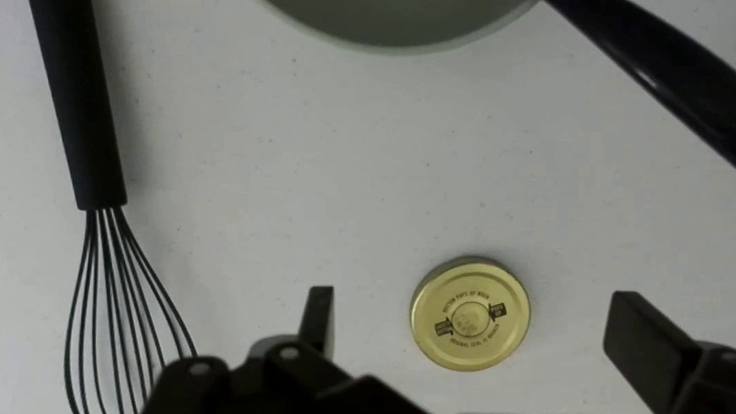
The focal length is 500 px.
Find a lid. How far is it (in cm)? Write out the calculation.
Pixel: (471, 306)
Edges: (427, 356), (510, 273)
Span in pixels = sqrt((510 - 427)**2 + (356 - 273)**2) = 117 px
Real span ~ 6.5 cm
Depth = focal length * real span / span in pixels = 500 * 6.5 / 117 = 27.8 cm
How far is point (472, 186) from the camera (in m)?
0.264
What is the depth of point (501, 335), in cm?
28.0
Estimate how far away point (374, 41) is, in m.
0.175
